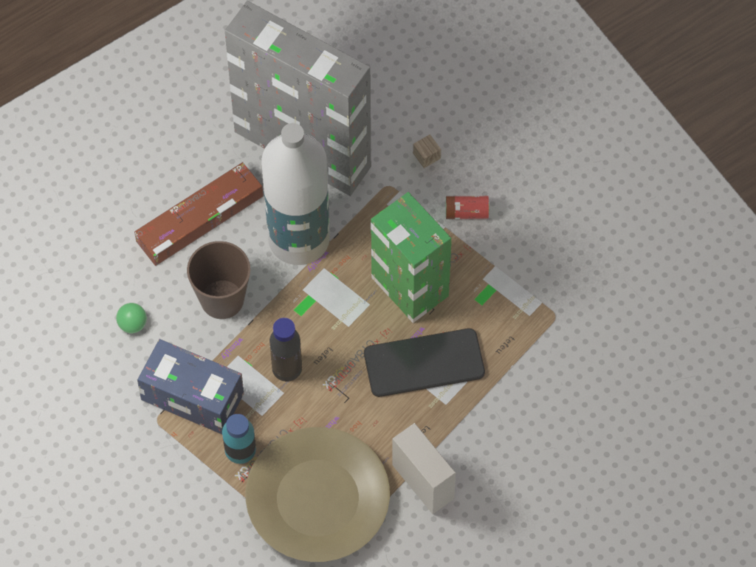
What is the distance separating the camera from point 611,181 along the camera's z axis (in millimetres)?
4128

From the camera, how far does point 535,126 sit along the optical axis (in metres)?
4.168

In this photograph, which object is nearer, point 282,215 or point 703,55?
point 282,215

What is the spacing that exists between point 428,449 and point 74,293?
1.895ft

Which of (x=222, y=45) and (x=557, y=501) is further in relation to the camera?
(x=222, y=45)

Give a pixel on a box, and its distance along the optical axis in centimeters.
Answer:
[198, 213], 406.9 centimeters

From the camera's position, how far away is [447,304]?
4044mm

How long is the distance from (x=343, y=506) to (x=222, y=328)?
318 mm

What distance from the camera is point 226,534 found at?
3.898m

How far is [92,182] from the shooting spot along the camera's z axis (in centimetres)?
413.0

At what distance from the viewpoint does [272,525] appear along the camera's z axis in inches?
153.15

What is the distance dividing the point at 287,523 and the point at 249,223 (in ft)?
1.519

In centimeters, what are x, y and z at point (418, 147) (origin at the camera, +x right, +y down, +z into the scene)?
(5.8, -19.5, 412.0)

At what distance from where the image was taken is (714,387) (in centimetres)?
399.0

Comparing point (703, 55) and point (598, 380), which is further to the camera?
point (703, 55)

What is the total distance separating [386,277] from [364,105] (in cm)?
24.3

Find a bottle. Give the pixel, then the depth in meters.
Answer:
(296, 196), 3.880 meters

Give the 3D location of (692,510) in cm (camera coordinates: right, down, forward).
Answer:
(42.8, 30.9, 391.1)

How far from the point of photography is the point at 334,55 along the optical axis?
152.95 inches
